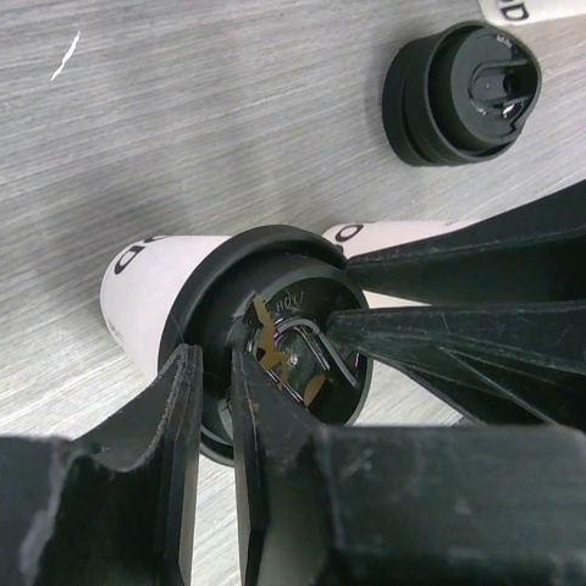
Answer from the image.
Prompt: Before grasping the round black sip lid at column 463, row 84, does the gripper need to go left?
Response: No.

Prompt: How far is the round black sip lid at column 463, row 84 beyond where the jaws currently end, along the gripper axis, in millimetres? Roughly is fine.
Response: Around 204 millimetres to go.

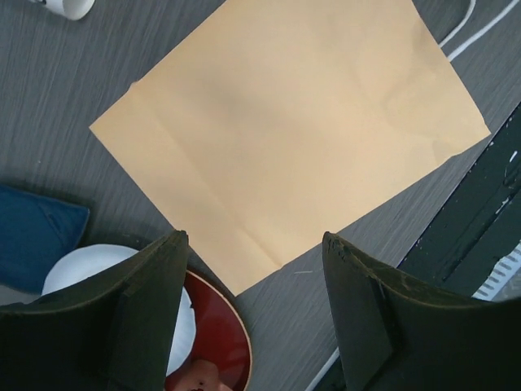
Prompt: Before grasping the tan paper bag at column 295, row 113, does the gripper need to go left?
Response: No.

Prompt: How far is the tan paper bag beyond where the jaws currently end, along the gripper axis, in millimetres? Roughly is fine.
Response: Around 139 millimetres to go.

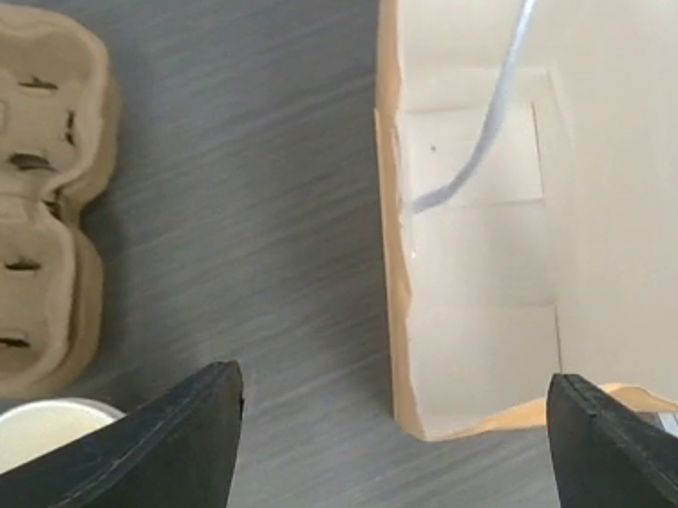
Prompt: Before grasping the smooth white paper coffee cup, does the gripper need to go left?
Response: Yes.

Prompt: How far is the smooth white paper coffee cup beyond where the jaws currently end, along the gripper axis, in millimetres? Roughly is fine.
Response: Around 80 millimetres to go.

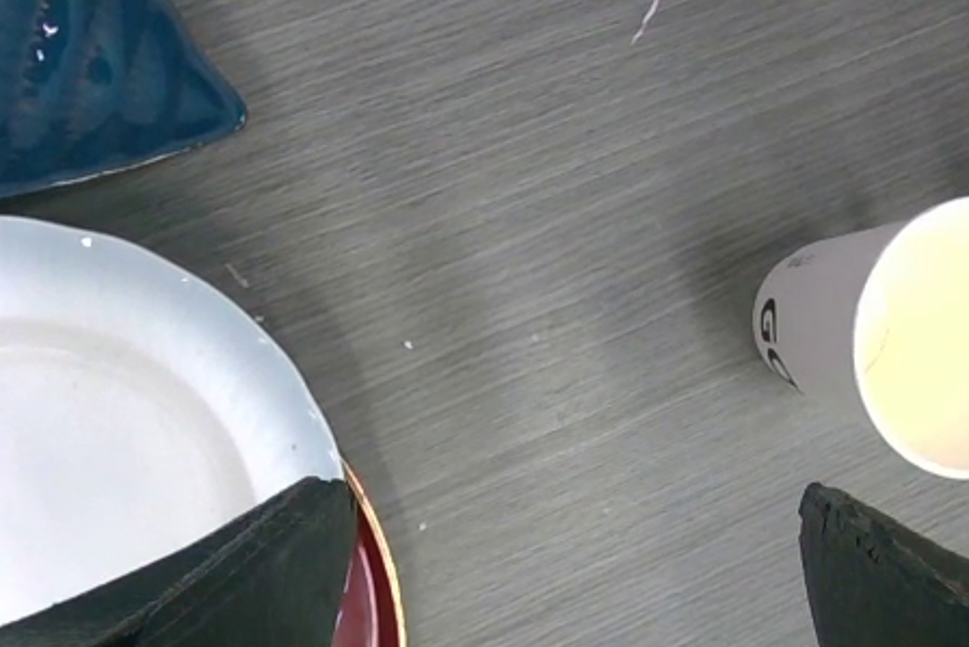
Prompt: Before grasping the white plate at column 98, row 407, does the gripper need to go left?
Response: Yes.

Prompt: How far is the white paper cup at column 948, row 325 beyond where the jaws currently end, along the gripper axis, in millimetres? Roughly is fine.
Response: Around 144 millimetres to go.

